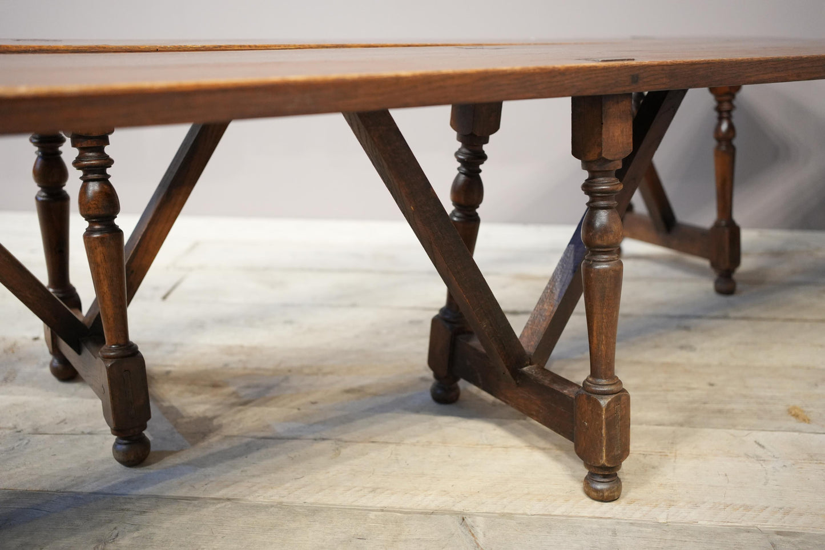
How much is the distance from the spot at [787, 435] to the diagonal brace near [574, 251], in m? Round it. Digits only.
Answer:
0.4
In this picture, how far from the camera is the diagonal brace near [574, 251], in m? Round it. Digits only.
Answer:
1.6
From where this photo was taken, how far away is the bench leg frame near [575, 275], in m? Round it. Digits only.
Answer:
1.5
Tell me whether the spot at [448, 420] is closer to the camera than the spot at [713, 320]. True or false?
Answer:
true
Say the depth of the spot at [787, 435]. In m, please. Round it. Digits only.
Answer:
1.6
